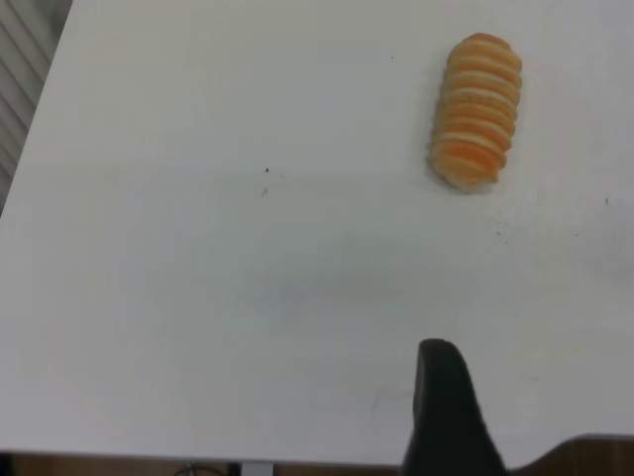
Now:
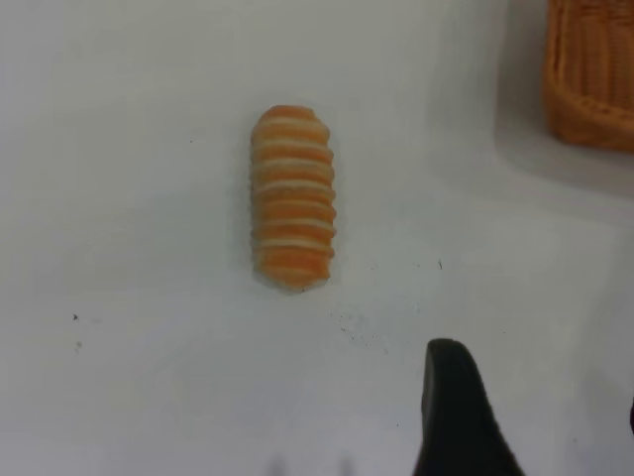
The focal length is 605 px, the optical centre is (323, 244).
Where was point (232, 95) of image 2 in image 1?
[436, 32]
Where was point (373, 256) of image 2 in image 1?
[540, 181]
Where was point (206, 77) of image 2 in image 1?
[417, 15]
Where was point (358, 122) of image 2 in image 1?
[547, 70]
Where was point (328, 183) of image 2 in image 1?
[514, 103]
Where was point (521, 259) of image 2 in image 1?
out of view
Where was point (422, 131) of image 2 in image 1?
[608, 88]
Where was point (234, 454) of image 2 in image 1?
[380, 306]
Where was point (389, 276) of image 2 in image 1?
[552, 200]
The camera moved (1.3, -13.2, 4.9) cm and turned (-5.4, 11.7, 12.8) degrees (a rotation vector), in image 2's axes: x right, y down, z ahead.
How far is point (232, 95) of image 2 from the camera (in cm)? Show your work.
Same point in image 1: (436, 32)
Lens distortion: small
With the camera's turn undone = (436, 32) rotated by (5.4, -11.7, -12.8) degrees = (257, -39)
Parallax in y = -39 − 95 = -134 px
Pixels from centre = -39 − 244 = -283 px
Depth = (focal length × move down − pixels from centre × move ahead) / parallax = (605 × (-13.2) − (-283) × 4.9) / (-134) = (-7986 − (-1386.7)) / (-134) = -6599.3 / (-134) = 49.2 cm
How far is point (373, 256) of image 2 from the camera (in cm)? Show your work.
Same point in image 1: (540, 181)
Lens distortion: small
With the camera's turn undone = (540, 181) rotated by (5.4, -11.7, -12.8) degrees = (387, 95)
Parallax in y = 95 − 256 = -161 px
Pixels from centre = 95 − 244 = -149 px
Depth = (focal length × move down − pixels from centre × move ahead) / parallax = (605 × (-13.2) − (-149) × 4.9) / (-161) = (-7986 − (-730.1)) / (-161) = -7255.9 / (-161) = 45.1 cm
